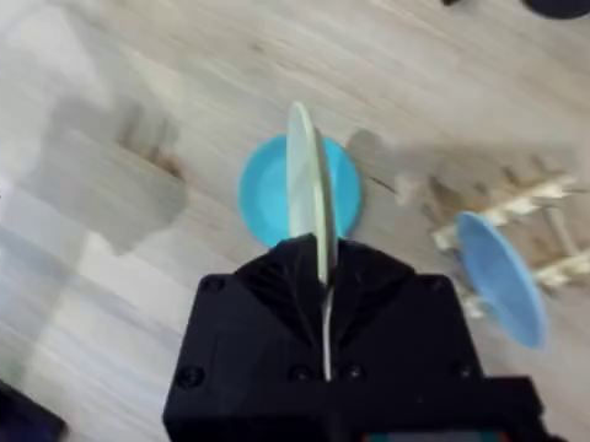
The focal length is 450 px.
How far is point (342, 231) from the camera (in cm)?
41.3
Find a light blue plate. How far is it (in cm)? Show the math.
Position in the image: (503, 281)
Edge pixels: (462, 214), (541, 345)
Size in the image = sqrt((541 - 462)^2 + (345 - 214)^2) = 153 px
Actual size: about 10.9 cm
Depth = focal length * actual size / size in the image = 450 * 10.9 / 153 = 32.1 cm
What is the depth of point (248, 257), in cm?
43.5
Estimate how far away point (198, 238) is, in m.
0.441
